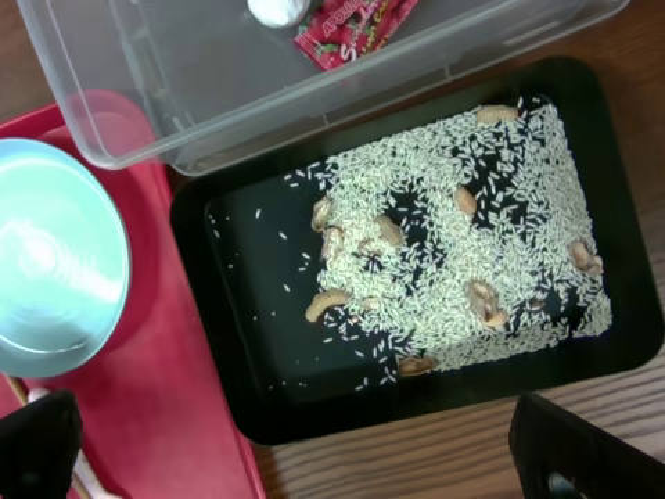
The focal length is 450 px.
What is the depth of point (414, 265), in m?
0.305
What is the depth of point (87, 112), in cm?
24.2
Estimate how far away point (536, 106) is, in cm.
28.3
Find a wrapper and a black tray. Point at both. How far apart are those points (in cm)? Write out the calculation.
Wrapper: at (355, 25), depth: about 28.9 cm
Black tray: at (632, 333), depth: about 26.6 cm
Gap across the image: about 25.3 cm
Depth gap = 28.9 - 26.6 = 2.3 cm
Straight-line distance = sqrt(gap across the image^2 + depth gap^2) = sqrt(25.3^2 + 2.3^2) = 25.4 cm
